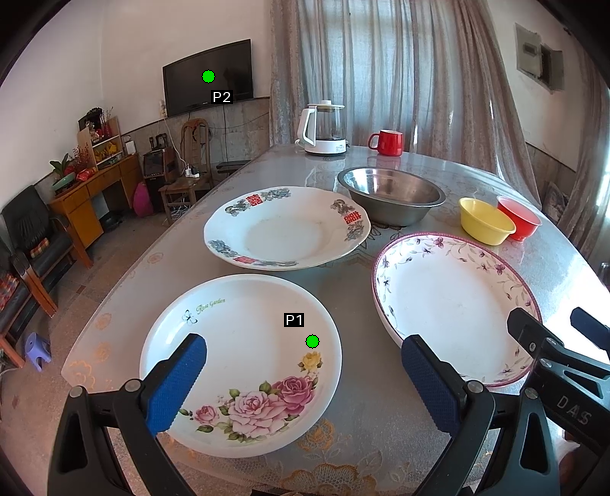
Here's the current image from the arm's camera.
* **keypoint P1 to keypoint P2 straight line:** 237.5cm.
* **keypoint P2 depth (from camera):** 147.7cm.
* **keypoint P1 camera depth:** 17.2cm.
